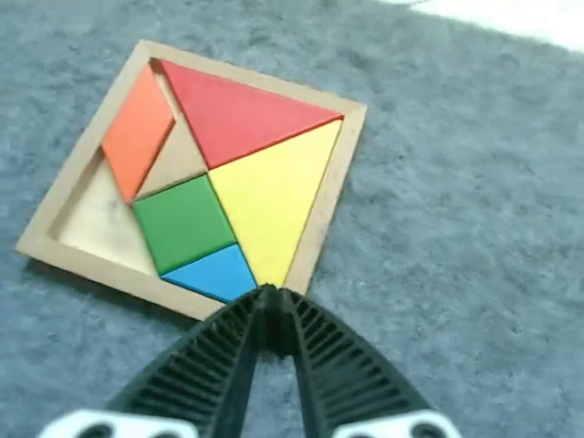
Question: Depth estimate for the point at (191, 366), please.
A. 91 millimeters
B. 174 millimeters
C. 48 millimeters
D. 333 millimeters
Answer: A. 91 millimeters

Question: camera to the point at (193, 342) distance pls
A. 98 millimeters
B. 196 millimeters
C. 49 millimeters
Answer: A. 98 millimeters

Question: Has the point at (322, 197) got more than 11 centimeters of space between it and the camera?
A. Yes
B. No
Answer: A. Yes

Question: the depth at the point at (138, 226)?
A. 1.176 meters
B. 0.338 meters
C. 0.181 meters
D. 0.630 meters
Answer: C. 0.181 meters

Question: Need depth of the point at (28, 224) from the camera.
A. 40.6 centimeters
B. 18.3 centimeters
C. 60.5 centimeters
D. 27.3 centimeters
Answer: B. 18.3 centimeters

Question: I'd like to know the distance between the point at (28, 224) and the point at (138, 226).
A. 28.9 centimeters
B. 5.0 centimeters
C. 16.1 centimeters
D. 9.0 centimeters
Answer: B. 5.0 centimeters

